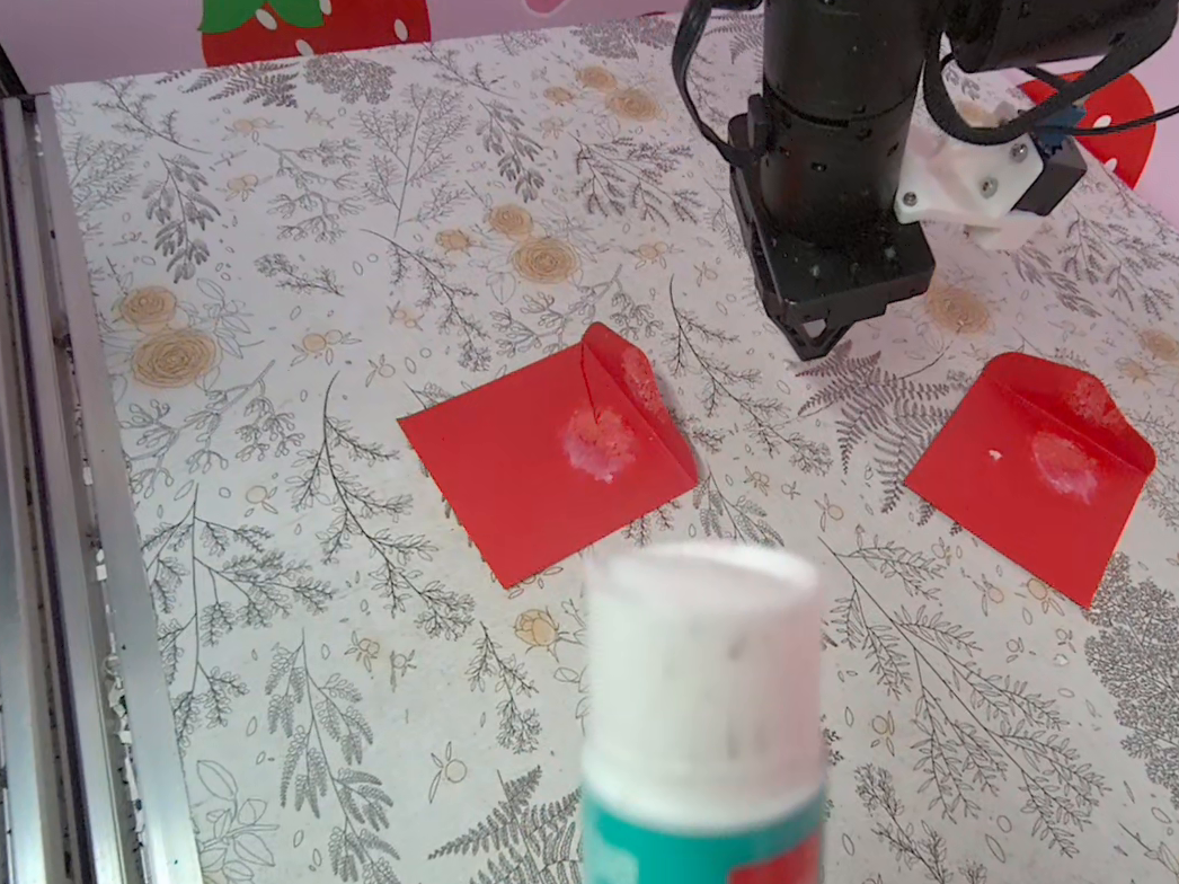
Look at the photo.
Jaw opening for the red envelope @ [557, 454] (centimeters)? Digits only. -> 11.2
